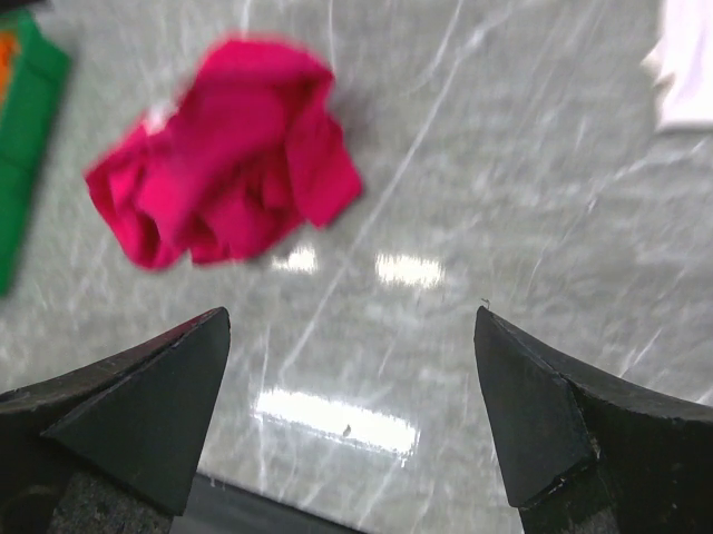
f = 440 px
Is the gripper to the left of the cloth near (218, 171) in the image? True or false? False.
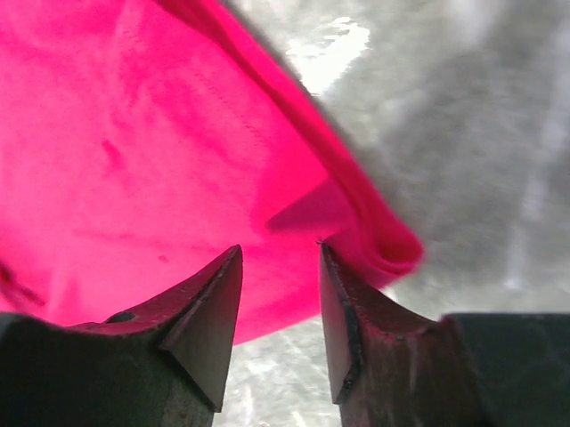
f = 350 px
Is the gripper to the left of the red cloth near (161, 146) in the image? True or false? False.
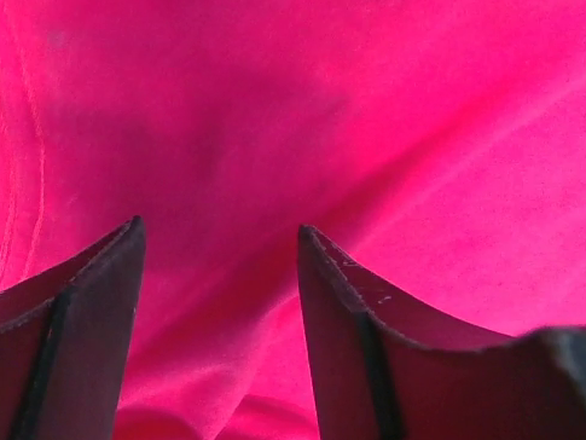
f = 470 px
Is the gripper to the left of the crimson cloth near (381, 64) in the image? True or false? True.
